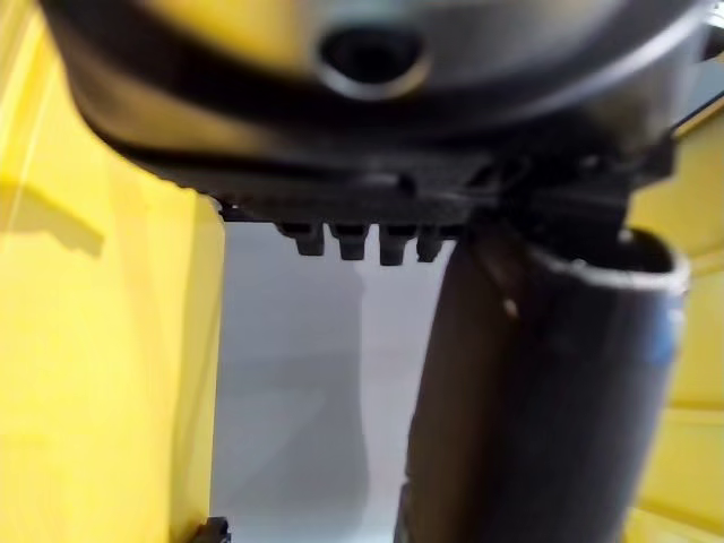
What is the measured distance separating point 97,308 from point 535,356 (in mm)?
118

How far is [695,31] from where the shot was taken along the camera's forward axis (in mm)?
42

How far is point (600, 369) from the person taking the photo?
0.043 meters

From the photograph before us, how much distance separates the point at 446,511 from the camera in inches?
2.47

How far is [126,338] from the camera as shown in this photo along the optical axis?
4.61 inches

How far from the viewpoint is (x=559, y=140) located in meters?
0.051

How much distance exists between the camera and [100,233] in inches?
3.38

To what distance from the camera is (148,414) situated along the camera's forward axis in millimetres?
140

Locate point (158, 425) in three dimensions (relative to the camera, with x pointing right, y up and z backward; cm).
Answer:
(-9.5, -5.9, -14.7)

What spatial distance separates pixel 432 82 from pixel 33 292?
9.4 centimetres

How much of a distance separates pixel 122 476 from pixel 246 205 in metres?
0.147

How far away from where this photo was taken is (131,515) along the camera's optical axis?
0.478 ft

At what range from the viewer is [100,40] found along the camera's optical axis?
43 millimetres

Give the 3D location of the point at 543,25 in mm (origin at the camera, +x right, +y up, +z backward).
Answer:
(27, 43, -55)

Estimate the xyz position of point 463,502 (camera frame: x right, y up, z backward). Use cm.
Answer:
(1.5, -3.6, -5.7)

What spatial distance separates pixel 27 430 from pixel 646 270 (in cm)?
15.6

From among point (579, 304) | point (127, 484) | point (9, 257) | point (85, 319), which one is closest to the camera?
point (579, 304)

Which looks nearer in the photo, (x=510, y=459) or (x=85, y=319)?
(x=510, y=459)

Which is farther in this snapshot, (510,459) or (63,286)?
(63,286)

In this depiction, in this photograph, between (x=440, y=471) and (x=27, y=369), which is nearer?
(x=440, y=471)

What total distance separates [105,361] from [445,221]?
0.122 m

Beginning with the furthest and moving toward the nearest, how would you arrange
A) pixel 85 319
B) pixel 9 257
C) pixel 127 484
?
pixel 127 484, pixel 85 319, pixel 9 257

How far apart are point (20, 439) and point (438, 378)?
0.130 meters
